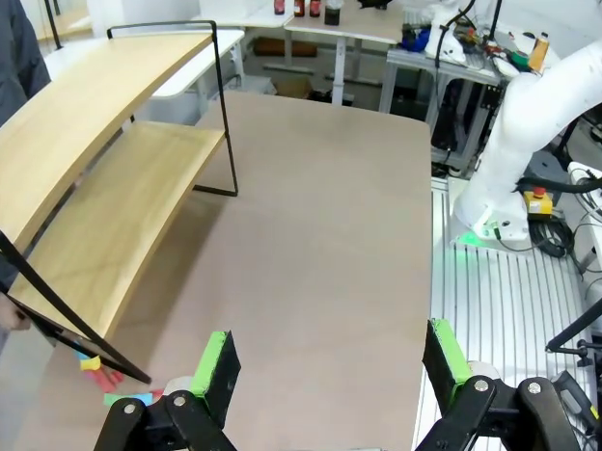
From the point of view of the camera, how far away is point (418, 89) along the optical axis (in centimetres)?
237.8

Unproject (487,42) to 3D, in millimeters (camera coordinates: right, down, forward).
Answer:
(1216, -1202, 1846)

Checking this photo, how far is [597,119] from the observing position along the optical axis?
185.5cm

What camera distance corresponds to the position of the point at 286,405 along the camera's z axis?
45.3cm

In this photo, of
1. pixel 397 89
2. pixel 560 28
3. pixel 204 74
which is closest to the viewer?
pixel 204 74

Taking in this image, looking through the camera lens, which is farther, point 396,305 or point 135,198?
point 396,305

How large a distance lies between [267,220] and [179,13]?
82.35 inches

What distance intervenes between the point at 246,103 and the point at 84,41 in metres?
1.341

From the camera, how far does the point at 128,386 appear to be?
1.490 ft

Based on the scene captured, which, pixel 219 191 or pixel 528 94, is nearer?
pixel 528 94

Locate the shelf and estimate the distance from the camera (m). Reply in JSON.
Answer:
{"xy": [101, 99], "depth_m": 0.326}

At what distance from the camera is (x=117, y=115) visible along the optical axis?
30.2 cm

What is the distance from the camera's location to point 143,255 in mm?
418

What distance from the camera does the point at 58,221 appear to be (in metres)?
0.452

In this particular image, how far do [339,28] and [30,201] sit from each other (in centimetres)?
190.0

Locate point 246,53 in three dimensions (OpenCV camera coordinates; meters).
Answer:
(-0.575, -1.805, 3.345)

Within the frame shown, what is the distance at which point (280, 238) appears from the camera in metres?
0.643

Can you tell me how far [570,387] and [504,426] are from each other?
72.1 centimetres
